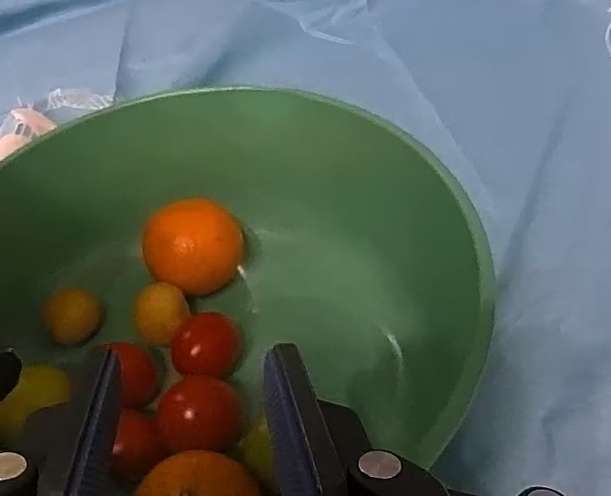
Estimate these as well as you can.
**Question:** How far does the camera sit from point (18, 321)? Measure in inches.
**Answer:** Approx. 8.9 inches.

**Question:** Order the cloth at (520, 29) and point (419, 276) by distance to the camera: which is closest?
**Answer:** Point (419, 276).

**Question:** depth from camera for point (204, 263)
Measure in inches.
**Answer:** Approx. 9.3 inches.

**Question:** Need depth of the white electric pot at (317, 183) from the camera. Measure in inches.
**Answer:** Not visible.

